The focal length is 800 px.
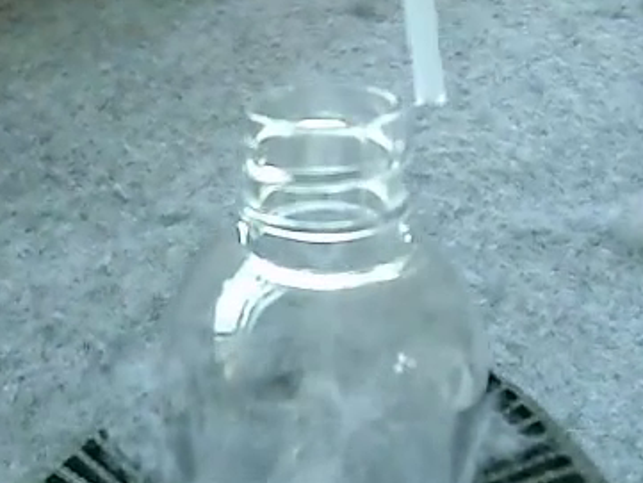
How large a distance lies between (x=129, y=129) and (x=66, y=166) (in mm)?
34

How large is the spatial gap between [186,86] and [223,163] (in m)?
0.058

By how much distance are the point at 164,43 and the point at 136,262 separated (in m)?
0.148

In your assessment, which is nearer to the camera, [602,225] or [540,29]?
[602,225]

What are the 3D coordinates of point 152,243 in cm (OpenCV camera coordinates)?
(-6.1, 0.1, 28.5)

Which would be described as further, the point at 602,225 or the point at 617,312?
the point at 602,225

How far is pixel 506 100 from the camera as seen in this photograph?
36.4cm

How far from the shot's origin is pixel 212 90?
357mm

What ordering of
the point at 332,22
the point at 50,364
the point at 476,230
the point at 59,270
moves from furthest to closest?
the point at 332,22 → the point at 476,230 → the point at 59,270 → the point at 50,364

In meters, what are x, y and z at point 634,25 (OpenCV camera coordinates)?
(0.152, -0.105, 0.417)

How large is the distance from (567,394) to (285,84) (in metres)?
0.186

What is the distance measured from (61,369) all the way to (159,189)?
0.296 ft

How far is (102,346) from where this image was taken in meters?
0.249

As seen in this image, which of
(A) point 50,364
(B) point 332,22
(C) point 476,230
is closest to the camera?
(A) point 50,364

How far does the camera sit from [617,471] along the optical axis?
0.233 metres

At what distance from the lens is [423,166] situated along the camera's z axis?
326 mm

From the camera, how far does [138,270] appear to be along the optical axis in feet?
0.899

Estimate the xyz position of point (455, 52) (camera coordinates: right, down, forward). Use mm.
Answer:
(62, -88, 391)

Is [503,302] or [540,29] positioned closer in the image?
[503,302]

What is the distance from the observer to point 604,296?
282 millimetres

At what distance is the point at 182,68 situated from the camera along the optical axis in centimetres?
36.9

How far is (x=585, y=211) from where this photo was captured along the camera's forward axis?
313 mm

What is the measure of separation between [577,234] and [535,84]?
0.097 meters
